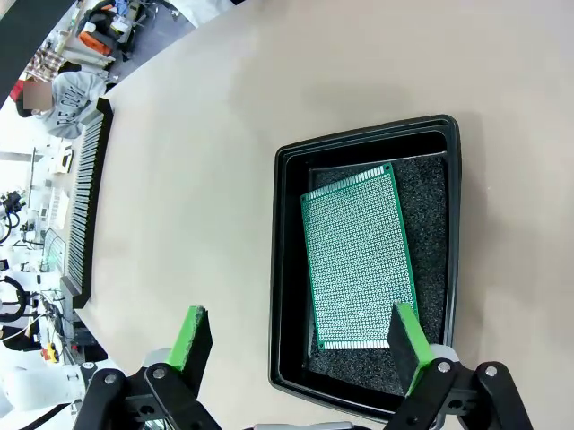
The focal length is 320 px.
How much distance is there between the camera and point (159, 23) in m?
2.898

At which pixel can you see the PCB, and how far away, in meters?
(359, 254), 0.212 meters

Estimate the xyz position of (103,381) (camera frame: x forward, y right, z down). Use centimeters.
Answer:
(9.7, -7.0, 6.0)

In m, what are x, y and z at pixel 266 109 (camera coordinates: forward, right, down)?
(0.302, -0.022, -0.111)

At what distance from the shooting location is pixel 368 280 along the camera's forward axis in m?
0.206

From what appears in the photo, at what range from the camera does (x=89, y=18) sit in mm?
2645

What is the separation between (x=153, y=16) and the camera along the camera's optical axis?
3.074 metres

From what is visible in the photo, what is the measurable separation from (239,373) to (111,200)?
1.472 feet

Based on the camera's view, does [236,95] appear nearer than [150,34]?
Yes

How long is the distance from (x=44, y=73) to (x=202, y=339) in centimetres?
446.4

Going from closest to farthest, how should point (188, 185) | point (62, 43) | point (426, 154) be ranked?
point (426, 154) → point (188, 185) → point (62, 43)

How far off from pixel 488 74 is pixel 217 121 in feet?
0.932

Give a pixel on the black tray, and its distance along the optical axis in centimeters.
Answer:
(288, 269), 23.7 centimeters

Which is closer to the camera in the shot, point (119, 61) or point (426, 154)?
point (426, 154)

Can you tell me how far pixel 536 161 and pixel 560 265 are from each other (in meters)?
0.064

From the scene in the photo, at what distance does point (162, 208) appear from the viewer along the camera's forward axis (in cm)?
42.1

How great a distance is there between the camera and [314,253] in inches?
9.29

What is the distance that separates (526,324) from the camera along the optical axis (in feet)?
0.485

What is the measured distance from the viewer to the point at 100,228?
603 millimetres
